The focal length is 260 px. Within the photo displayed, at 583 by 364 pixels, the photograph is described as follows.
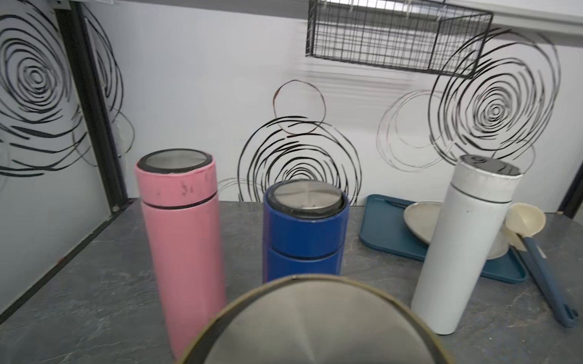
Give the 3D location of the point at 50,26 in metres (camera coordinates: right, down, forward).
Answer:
(-0.408, -0.250, 0.495)

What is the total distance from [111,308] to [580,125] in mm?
1047

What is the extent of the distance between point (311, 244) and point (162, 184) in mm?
131

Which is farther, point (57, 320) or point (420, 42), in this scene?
point (420, 42)

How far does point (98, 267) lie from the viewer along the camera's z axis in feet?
1.438

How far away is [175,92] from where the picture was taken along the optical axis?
60.0 centimetres

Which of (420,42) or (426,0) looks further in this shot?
(420,42)

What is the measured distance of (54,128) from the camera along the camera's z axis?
50.4 cm

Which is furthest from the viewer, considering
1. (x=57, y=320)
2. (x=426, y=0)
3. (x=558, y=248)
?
(x=558, y=248)

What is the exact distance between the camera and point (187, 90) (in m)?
0.598

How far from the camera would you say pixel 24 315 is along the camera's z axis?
360mm

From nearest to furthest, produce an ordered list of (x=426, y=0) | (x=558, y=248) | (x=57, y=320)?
(x=57, y=320) → (x=426, y=0) → (x=558, y=248)

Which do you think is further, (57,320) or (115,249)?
(115,249)

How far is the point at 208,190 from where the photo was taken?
0.241 meters

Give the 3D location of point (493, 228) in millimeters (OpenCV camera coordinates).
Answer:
(226, 48, 266)

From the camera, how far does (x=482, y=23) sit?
0.518 m

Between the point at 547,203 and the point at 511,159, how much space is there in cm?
20.0

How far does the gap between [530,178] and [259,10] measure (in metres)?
0.795

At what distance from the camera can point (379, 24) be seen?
52.0cm

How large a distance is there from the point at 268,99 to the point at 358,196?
32.6cm

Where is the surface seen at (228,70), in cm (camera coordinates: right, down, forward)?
(-13.2, -22.5, 58.1)

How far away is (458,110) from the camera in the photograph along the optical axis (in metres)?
0.595

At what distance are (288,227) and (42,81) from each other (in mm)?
548
